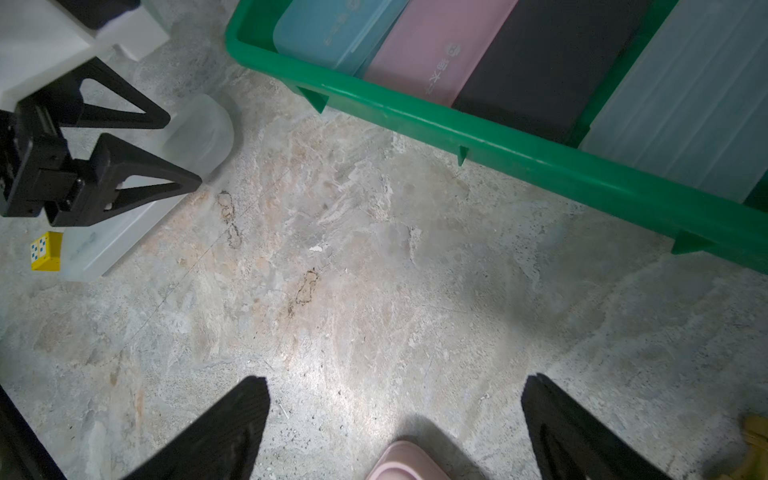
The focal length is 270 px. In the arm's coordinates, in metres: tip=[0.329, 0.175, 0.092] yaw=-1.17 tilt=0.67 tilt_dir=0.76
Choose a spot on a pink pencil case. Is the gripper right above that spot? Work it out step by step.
Pink pencil case: at (405, 463)
Spot straight below the gripper: (426, 340)
Offset right in the picture ≈ -0.009 m
Offset up in the picture ≈ -0.058 m
Picture right, in the arm's axes = (cos(yaw), sin(yaw)) = (cos(-1.17), sin(-1.17)) = (0.390, -0.921)
Picture up, in the arm's axes = (-sin(yaw), cos(yaw)) = (0.921, 0.390)
Move = offset right · picture right + offset up · picture up = -0.009 · (0.390, -0.921) + (-0.058) · (0.921, 0.390) = (-0.057, -0.014) m
Goal = tip + move = (0.329, 0.175) + (-0.057, -0.014) = (0.272, 0.161) m
Length of the move = √((-0.057)² + (-0.014)²) = 0.059 m
Lined up (within 0.02 m)? 0.059 ≥ 0.02, so no
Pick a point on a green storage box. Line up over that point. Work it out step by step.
Green storage box: at (498, 153)
Spot straight below the gripper: (426, 340)
Offset right in the picture ≈ 0.045 m
Offset up in the picture ≈ 0.095 m
Picture right, in the arm's axes = (cos(yaw), sin(yaw)) = (cos(-1.17), sin(-1.17)) = (0.390, -0.921)
Picture up, in the arm's axes = (-sin(yaw), cos(yaw)) = (0.921, 0.390)
Move = offset right · picture right + offset up · picture up = 0.045 · (0.390, -0.921) + 0.095 · (0.921, 0.390) = (0.105, -0.004) m
Goal = tip + move = (0.329, 0.175) + (0.105, -0.004) = (0.434, 0.171) m
Length of the move = √(0.105² + (-0.004)²) = 0.105 m
Lined up already (within 0.02 m)? 0.105 ≥ 0.02, so no
